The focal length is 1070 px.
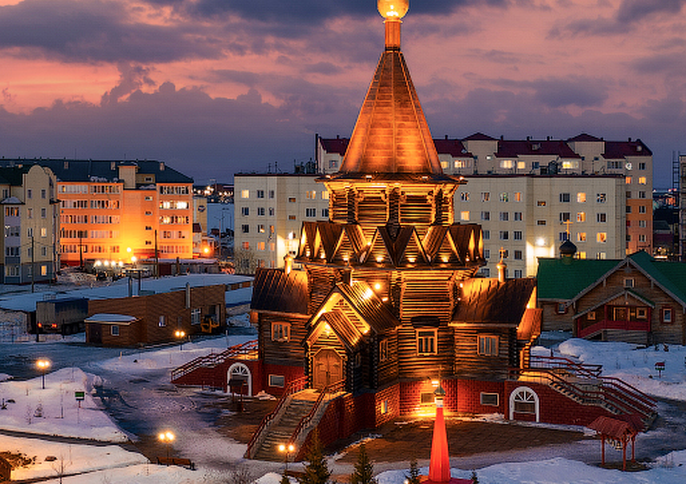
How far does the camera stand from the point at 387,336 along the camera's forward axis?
48.7 meters

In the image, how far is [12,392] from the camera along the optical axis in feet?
166

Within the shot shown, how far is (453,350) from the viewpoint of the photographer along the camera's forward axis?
5076 centimetres

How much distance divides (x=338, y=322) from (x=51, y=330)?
1309 inches

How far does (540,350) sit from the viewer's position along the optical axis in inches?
2538

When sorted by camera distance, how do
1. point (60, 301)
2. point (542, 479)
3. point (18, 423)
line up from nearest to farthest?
point (542, 479) → point (18, 423) → point (60, 301)

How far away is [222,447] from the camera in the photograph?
4158 cm

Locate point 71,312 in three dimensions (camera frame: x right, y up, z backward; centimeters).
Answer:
(-1898, -488, -7368)

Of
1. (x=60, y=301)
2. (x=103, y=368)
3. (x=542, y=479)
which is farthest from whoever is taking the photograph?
(x=60, y=301)

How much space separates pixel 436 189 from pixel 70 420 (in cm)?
1972

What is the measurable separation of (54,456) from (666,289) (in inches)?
1699

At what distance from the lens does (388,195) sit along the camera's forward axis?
5032 cm

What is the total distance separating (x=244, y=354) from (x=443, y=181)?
1270 cm

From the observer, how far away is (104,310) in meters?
69.1

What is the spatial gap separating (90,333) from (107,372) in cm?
1080

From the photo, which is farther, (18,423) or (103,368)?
(103,368)

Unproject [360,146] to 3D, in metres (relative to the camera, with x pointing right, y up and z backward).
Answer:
(0.75, 4.42, -51.00)

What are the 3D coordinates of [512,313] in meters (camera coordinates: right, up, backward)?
(7.63, -3.29, -49.64)

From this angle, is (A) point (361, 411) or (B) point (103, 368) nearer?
(A) point (361, 411)

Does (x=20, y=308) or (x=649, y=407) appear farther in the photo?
(x=20, y=308)

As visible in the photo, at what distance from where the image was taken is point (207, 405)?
49.6m

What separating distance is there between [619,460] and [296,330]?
16.5m

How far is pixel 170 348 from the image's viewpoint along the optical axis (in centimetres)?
6514
